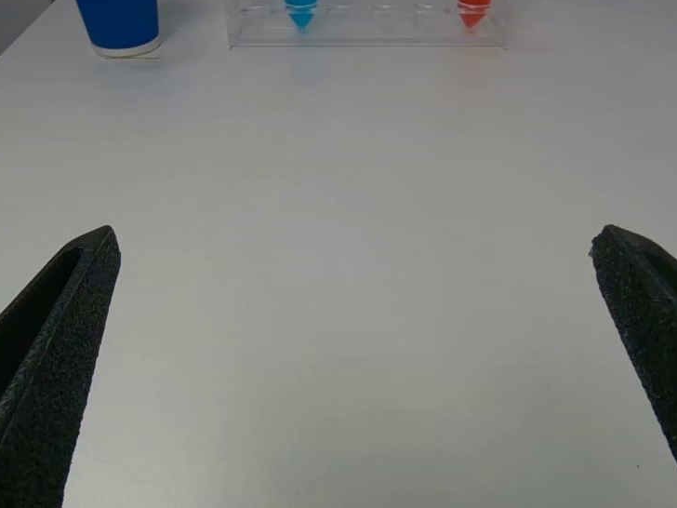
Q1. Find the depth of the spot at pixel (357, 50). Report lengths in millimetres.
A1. Looks like 516 mm.

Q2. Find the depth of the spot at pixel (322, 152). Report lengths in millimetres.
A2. Looks like 392 mm.

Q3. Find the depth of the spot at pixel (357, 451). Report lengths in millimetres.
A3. Looks like 232 mm.

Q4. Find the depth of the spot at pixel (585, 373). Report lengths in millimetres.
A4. Looks like 262 mm.

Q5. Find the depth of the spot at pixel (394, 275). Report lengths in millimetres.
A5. Looks like 306 mm.

